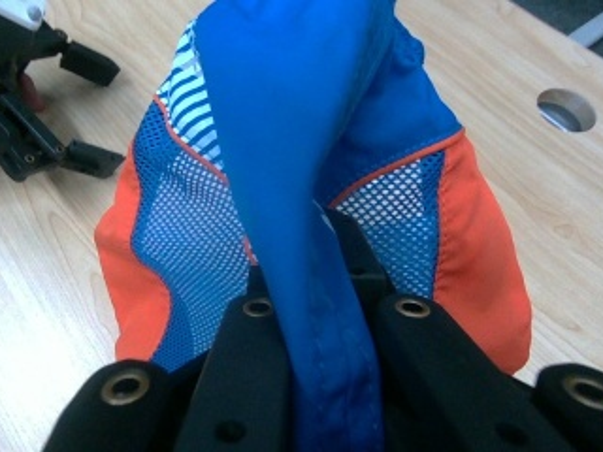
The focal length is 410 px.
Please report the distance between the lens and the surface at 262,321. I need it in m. Approx. 0.073 meters.
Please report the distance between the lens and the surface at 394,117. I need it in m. Approx. 0.121 meters.
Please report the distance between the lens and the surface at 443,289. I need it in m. Approx. 0.120 meters.
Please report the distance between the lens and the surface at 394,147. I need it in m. Approx. 0.121 meters.
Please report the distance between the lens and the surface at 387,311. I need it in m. Approx. 0.074 meters.
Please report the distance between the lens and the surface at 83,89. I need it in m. Approx. 0.329 meters.
